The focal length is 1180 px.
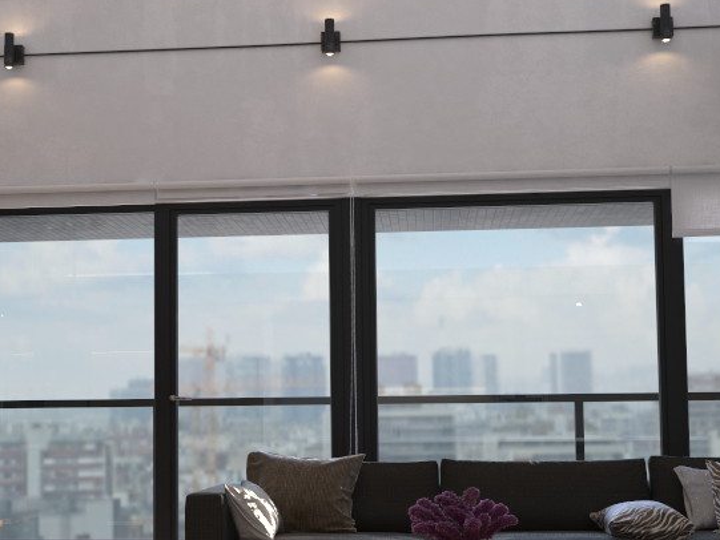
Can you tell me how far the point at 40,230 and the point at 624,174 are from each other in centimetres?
309

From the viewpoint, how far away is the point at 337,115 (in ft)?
20.5

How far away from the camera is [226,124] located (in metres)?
6.29

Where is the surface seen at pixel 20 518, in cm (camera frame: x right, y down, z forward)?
(-181, 132, 616)

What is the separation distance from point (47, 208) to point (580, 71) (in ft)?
9.55

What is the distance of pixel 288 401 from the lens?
20.2ft

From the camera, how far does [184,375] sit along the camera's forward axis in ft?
20.4

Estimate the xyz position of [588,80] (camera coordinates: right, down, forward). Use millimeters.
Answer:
(1175, -971, 6211)

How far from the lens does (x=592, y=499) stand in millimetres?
5409

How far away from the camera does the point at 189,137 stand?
629cm

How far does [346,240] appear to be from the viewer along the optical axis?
6209 mm

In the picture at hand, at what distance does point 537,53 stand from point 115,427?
295 cm

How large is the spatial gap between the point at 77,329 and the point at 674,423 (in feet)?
10.3

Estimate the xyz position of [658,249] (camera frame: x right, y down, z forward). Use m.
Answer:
(1.53, -0.10, 6.14)

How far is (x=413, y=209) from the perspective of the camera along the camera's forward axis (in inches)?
246

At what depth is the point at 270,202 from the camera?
6277mm

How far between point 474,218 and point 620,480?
5.21 ft

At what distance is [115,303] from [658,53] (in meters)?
3.11
